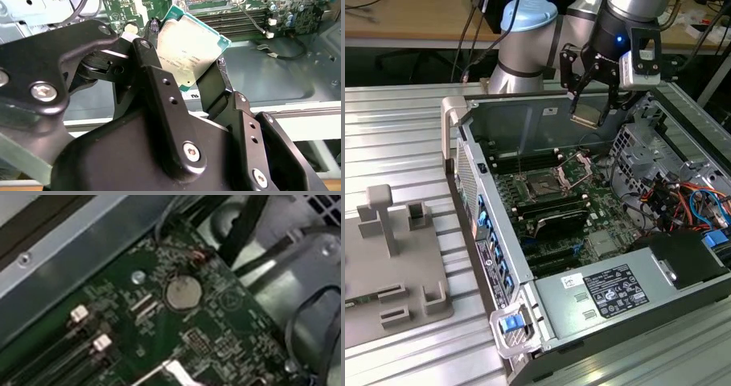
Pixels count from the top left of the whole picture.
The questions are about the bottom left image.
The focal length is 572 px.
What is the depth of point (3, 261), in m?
0.188
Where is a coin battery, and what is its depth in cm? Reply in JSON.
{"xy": [183, 293], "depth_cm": 32.6}
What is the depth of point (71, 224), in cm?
18.8
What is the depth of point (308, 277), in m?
0.341
